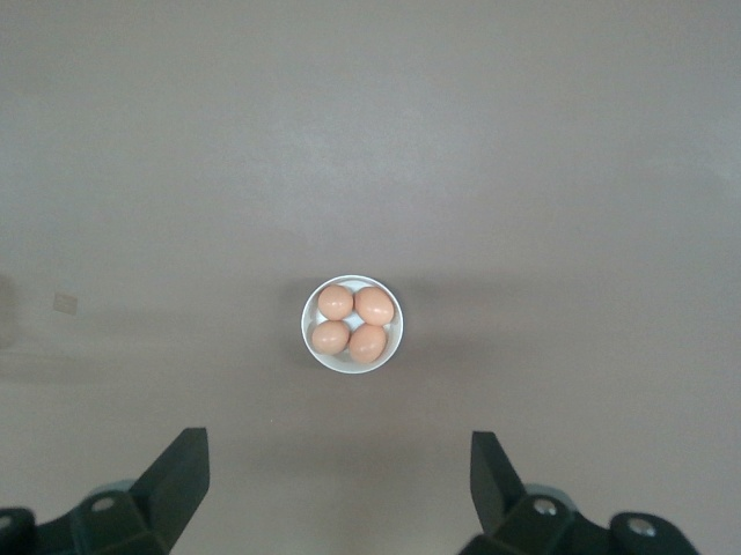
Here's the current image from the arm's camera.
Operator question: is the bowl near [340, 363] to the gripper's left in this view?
yes

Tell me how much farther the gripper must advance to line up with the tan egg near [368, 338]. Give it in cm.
Approx. 36.2 centimetres.

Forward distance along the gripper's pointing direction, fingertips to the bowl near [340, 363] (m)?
Roughly 0.367 metres.

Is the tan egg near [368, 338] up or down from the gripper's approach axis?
Down.

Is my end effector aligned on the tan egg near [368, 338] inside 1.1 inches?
no

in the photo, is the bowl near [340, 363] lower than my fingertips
No.

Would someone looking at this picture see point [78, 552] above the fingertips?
No.

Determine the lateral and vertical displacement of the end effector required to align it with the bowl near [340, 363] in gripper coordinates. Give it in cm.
Left by 2.5 centimetres and down by 8.5 centimetres.

